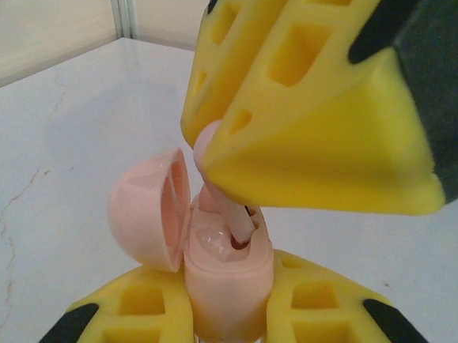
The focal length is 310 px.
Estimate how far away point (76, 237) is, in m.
0.266
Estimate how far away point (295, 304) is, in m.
0.068
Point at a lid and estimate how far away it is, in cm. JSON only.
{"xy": [149, 205], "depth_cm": 6.1}
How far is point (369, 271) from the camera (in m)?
0.251
